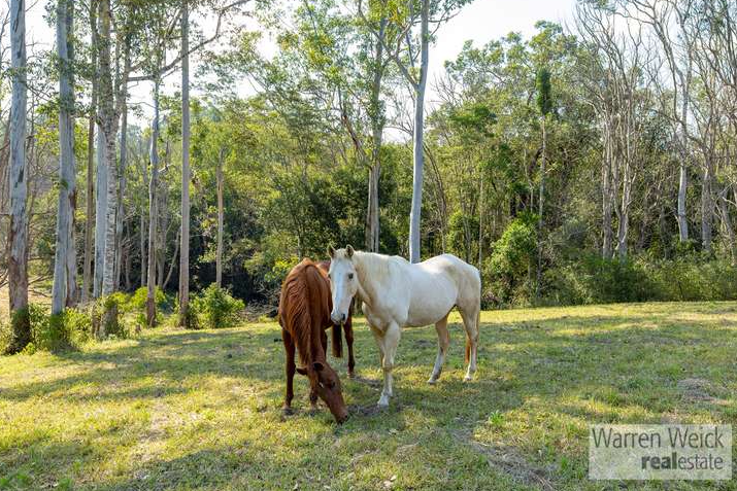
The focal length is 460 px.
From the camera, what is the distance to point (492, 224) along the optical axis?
2383cm

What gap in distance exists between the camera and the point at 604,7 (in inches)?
755

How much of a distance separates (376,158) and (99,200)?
33.8 feet

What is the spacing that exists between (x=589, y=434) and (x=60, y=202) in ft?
37.1

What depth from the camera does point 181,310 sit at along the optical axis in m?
14.2

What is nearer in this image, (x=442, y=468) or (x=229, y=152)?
(x=442, y=468)

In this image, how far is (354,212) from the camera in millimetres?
22898

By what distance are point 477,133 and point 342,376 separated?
1778 centimetres

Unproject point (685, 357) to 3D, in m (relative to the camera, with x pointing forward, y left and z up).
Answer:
(6.34, -4.43, -1.56)

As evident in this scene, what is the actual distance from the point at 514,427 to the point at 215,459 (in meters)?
2.63

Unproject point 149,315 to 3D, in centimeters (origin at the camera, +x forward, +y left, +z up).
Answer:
(1455, 695, -223)

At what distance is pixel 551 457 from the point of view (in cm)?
359

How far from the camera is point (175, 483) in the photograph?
3553 mm

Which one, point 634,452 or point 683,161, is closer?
point 634,452

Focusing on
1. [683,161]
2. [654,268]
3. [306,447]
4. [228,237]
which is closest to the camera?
[306,447]

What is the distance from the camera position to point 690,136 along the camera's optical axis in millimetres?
17892

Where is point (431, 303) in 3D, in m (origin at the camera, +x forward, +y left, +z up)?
(5.35, -0.74, -0.68)

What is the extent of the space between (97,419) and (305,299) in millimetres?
2682

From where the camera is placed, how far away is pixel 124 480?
3.64 meters

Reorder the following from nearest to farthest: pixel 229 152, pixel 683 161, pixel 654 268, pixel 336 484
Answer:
pixel 336 484, pixel 654 268, pixel 683 161, pixel 229 152

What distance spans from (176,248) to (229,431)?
31.6 m

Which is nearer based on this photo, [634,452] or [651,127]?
[634,452]

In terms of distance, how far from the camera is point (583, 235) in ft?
74.4
